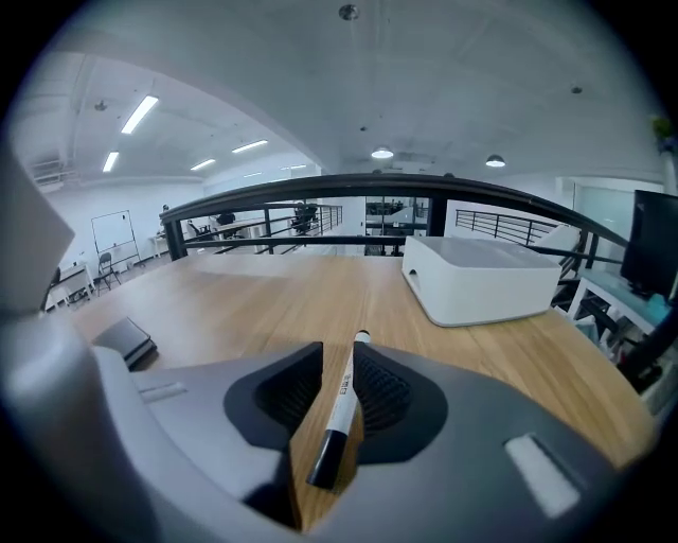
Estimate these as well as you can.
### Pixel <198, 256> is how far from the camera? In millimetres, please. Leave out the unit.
590

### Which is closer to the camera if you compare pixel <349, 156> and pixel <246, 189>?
pixel <246, 189>

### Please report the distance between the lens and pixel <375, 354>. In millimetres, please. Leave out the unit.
84

